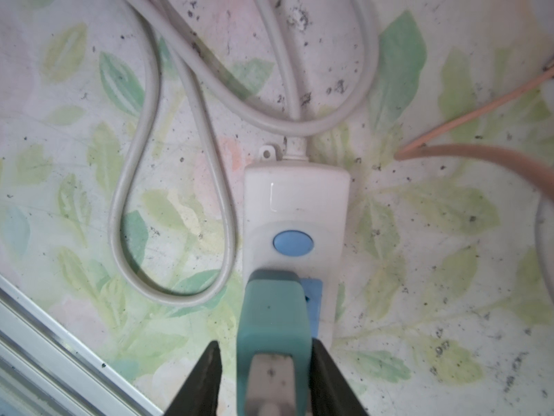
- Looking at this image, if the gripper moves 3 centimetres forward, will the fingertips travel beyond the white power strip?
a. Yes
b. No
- b
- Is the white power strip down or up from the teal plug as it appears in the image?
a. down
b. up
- b
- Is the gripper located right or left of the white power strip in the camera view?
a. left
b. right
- a
